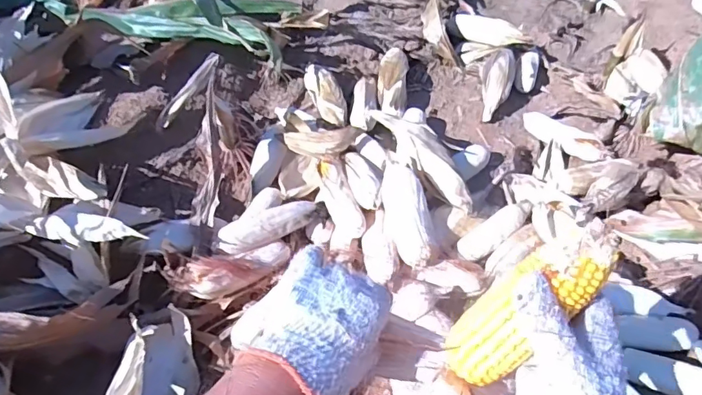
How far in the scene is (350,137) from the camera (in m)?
0.992

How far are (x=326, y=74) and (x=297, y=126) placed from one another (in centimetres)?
18.3

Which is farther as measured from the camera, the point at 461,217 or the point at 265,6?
the point at 265,6

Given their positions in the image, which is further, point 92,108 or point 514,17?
point 514,17

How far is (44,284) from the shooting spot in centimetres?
74.7

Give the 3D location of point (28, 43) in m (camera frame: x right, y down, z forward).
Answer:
(-0.696, -0.332, 1.062)

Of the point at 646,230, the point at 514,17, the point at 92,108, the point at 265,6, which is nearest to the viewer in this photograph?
the point at 646,230

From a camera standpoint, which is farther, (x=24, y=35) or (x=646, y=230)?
(x=24, y=35)

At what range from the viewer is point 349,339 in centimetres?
34.0

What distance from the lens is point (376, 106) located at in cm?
109.0

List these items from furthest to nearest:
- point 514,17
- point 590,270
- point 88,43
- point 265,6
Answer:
point 514,17, point 265,6, point 88,43, point 590,270

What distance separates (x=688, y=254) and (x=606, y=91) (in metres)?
0.483

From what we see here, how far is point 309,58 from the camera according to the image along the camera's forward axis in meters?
1.236

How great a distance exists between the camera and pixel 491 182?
3.435 ft

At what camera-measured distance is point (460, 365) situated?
14.25 inches

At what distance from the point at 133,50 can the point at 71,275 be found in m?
0.587

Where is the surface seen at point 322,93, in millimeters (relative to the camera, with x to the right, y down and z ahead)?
(-62, -227, 1081)

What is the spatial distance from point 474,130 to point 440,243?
37.8 cm

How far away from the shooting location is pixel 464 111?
117.6 centimetres

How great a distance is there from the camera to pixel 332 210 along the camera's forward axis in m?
0.915

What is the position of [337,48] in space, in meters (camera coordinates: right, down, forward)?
(-0.036, -0.388, 1.283)

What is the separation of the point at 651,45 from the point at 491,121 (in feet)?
1.704

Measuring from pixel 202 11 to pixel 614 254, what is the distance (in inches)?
41.40
